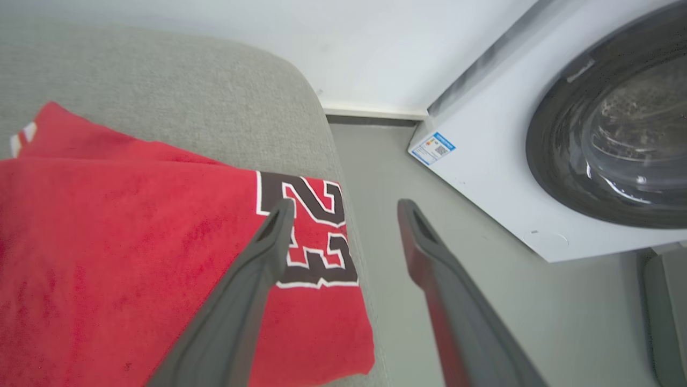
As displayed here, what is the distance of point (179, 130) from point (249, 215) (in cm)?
9.4

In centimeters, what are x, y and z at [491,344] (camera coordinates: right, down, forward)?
(3.2, 3.3, 5.5)

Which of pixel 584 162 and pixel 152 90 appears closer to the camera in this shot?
pixel 152 90

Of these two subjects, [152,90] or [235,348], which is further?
[152,90]

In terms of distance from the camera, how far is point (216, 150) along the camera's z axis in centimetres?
20.7

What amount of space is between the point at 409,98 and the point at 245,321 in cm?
69.8

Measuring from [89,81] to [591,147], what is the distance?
2.459 feet

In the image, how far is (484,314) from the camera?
6.1 centimetres

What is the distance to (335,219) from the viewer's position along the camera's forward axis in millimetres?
209

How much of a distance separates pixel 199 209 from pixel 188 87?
13.1 centimetres

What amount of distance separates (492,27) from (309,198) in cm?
56.3

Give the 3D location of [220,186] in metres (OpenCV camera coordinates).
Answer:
(-0.077, -0.002, 0.167)

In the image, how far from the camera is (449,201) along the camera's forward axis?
74.4 cm

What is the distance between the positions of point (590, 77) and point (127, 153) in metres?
0.627

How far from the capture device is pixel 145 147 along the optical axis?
0.572 feet

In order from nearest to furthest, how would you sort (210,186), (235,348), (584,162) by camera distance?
1. (235,348)
2. (210,186)
3. (584,162)

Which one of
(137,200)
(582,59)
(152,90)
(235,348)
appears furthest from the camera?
(582,59)

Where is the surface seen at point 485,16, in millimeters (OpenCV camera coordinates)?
(279, -332, 494)

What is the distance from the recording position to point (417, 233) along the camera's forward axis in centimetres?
8.6

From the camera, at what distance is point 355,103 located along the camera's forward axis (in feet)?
2.120

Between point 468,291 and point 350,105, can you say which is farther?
point 350,105

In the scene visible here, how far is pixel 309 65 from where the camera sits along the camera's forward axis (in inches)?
20.18

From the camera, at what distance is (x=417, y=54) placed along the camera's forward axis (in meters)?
0.549
